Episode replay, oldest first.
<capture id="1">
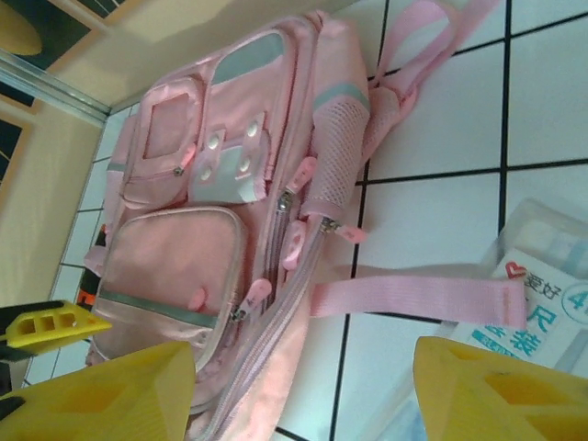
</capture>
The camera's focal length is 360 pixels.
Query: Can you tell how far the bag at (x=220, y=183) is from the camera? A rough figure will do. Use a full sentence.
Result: The bag at (x=220, y=183) appears at a camera distance of 33 centimetres.
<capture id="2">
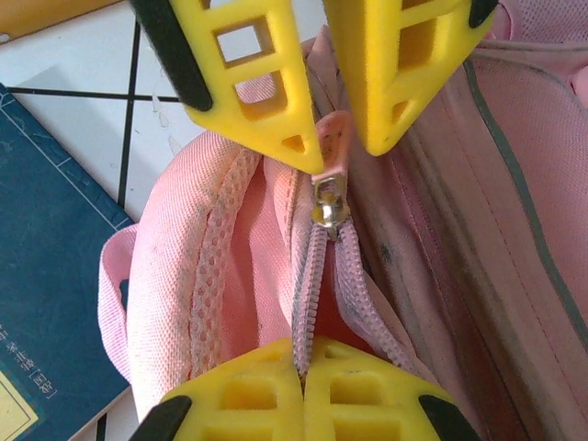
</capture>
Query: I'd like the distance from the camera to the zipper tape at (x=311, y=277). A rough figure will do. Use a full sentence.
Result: Along the camera's viewing axis, the zipper tape at (x=311, y=277) is 8 centimetres out.
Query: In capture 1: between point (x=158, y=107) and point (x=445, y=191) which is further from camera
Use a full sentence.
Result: As for point (x=158, y=107) and point (x=445, y=191), the farther away is point (x=158, y=107).
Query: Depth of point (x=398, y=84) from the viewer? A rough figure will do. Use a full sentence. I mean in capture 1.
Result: The distance between the camera and point (x=398, y=84) comes out to 29 centimetres.
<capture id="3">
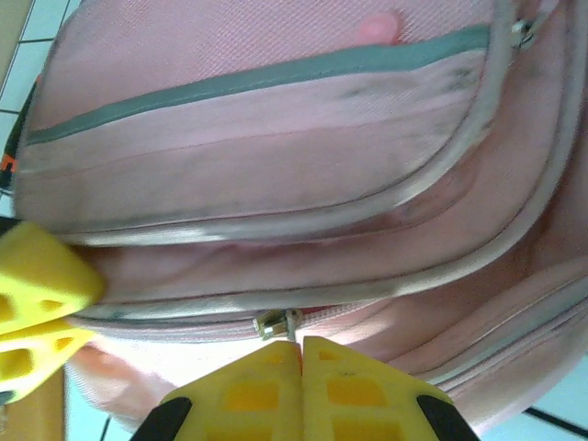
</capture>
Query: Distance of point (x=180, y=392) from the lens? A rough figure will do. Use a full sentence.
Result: In this image, the depth of point (x=180, y=392) is roughly 7 centimetres.
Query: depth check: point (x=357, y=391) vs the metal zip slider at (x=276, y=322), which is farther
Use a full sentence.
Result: Of point (x=357, y=391) and the metal zip slider at (x=276, y=322), the one sitting further away is the metal zip slider at (x=276, y=322).
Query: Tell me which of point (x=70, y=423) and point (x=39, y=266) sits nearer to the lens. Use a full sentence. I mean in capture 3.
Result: When point (x=70, y=423) and point (x=39, y=266) are compared by distance to the camera, the closer is point (x=39, y=266).
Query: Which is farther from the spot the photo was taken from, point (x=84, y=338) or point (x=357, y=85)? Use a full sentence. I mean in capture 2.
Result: Checking point (x=84, y=338) against point (x=357, y=85), the farther from the camera turns out to be point (x=84, y=338).
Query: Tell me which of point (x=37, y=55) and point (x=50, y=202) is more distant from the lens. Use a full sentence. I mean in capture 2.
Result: Between point (x=37, y=55) and point (x=50, y=202), the object deeper in the scene is point (x=37, y=55).
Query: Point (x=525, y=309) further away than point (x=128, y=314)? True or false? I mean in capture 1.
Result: False.
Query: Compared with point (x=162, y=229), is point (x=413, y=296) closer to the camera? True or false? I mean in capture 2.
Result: False.
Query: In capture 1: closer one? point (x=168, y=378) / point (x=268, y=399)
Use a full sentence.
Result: Of point (x=168, y=378) and point (x=268, y=399), the shallower in depth is point (x=168, y=378).
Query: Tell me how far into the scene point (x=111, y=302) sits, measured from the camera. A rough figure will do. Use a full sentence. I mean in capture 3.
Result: The picture puts point (x=111, y=302) at a depth of 12 centimetres.
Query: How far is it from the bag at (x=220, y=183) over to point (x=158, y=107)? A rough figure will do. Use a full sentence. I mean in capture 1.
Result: In the real scene, the bag at (x=220, y=183) and point (x=158, y=107) are separated by 20 centimetres, point to point.
